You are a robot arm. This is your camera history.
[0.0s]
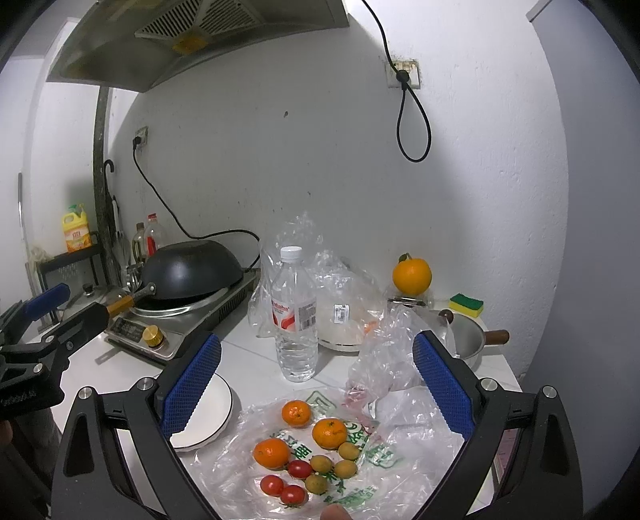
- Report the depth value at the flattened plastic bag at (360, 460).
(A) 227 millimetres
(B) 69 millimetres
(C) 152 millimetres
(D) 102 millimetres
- A
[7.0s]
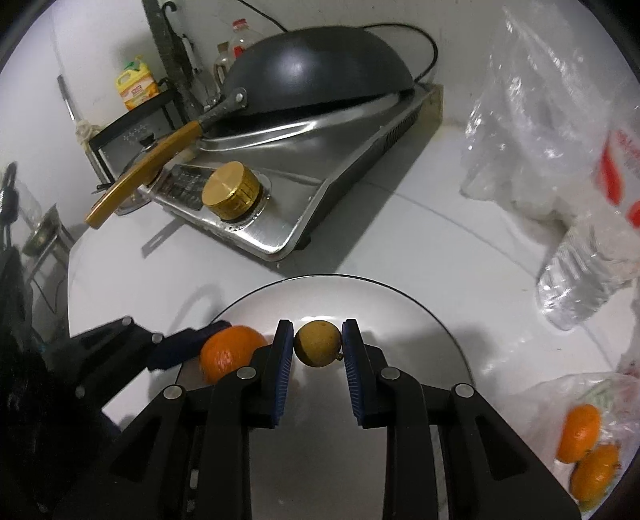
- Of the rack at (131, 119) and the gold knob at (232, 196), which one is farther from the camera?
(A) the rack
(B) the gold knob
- A
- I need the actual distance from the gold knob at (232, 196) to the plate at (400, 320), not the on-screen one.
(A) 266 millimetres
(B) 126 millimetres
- B
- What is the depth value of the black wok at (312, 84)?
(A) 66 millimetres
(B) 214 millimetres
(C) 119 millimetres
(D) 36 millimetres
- B
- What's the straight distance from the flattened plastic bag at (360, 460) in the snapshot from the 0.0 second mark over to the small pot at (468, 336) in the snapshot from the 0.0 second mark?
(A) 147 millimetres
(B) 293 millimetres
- B
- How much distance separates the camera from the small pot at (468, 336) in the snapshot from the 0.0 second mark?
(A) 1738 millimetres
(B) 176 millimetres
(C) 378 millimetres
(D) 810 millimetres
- C
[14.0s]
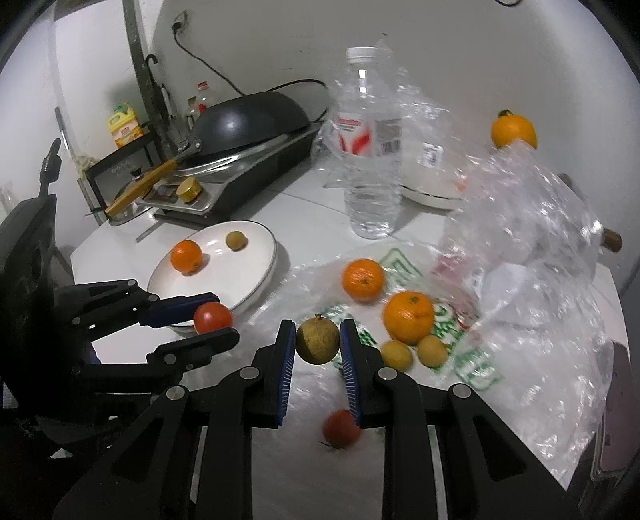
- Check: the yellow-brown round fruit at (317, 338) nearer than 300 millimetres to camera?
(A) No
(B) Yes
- B
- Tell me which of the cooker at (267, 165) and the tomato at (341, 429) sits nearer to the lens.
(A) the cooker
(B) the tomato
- B
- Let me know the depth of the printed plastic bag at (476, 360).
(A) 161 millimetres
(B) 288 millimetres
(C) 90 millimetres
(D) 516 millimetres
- A
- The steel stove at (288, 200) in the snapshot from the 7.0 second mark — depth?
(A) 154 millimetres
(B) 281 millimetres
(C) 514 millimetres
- A
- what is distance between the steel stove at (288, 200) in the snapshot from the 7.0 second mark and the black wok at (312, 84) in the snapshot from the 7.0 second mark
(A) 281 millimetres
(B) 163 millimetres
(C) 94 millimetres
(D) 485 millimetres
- B
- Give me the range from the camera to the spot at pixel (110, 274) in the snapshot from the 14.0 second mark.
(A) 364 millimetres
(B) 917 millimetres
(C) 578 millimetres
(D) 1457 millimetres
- A
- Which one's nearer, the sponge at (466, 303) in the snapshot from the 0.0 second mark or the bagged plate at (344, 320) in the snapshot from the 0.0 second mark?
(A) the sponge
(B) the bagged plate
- B
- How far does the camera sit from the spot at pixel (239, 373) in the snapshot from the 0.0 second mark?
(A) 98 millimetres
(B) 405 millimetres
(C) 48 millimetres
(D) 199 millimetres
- B
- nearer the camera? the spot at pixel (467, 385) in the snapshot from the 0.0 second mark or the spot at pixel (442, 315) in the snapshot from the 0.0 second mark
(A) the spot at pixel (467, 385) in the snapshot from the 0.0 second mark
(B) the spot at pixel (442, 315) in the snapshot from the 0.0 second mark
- A
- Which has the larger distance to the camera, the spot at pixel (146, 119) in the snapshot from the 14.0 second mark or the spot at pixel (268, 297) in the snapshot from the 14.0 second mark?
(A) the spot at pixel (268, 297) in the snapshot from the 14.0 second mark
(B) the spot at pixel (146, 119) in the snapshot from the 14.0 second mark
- B
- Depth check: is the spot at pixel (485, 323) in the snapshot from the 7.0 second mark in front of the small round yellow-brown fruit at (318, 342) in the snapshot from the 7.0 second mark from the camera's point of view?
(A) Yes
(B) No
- B
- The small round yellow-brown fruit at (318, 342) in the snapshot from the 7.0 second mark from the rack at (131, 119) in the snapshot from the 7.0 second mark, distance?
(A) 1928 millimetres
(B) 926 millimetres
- B
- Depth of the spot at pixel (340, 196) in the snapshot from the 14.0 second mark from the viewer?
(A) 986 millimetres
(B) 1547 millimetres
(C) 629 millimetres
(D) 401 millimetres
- D
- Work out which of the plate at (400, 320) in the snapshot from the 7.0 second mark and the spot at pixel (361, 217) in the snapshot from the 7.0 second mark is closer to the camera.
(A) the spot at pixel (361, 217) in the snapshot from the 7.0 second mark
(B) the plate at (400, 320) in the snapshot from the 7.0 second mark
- B
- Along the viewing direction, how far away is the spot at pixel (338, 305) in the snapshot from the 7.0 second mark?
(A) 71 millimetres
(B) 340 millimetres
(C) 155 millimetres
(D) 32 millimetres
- C
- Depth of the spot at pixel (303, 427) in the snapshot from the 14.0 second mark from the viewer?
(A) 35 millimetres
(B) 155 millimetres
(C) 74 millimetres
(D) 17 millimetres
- B
